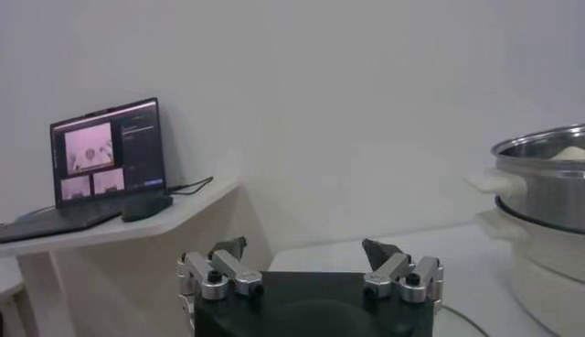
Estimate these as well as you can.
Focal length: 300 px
Tell me how far into the scene the steamer at (547, 184) sits, measured from the camera.
=> Close to 0.323 metres.
How far does the camera sit from the laptop at (108, 154)?
=> 0.821 metres.
I want to know how far the spot at pixel (15, 293) is from the camera.
=> Around 1.032 metres.
